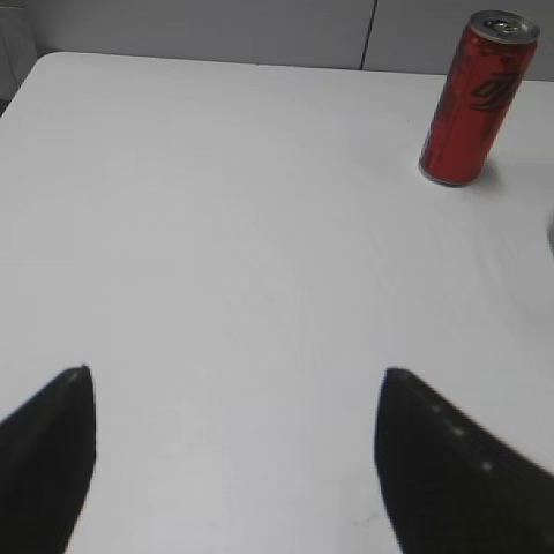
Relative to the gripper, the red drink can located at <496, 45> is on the right.
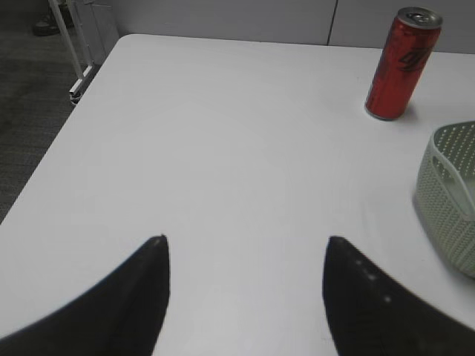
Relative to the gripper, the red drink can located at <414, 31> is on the right.
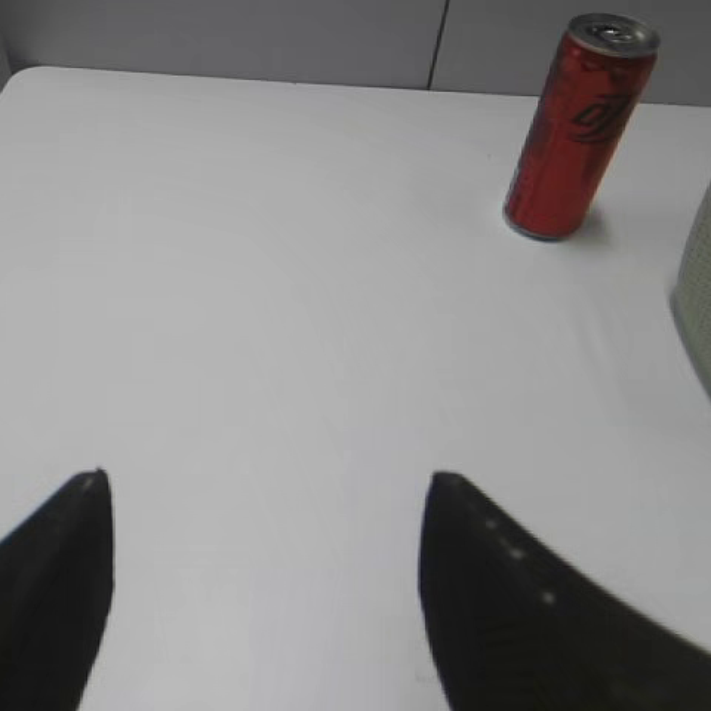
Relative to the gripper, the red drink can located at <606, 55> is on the right.
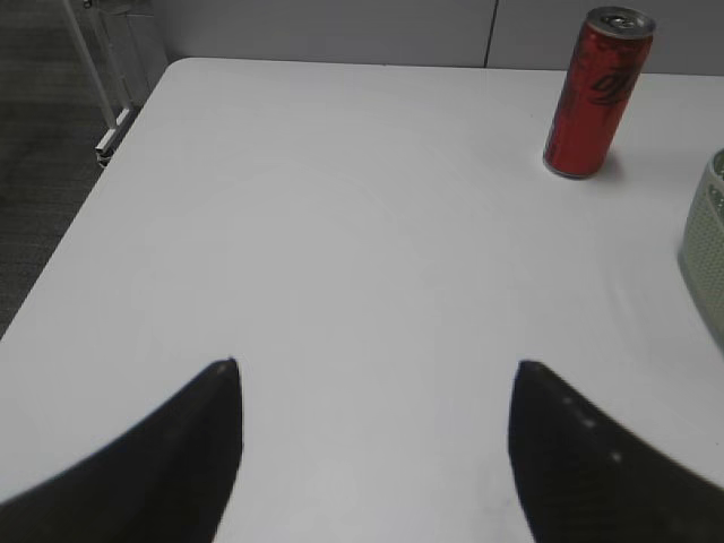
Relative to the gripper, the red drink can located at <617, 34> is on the right.
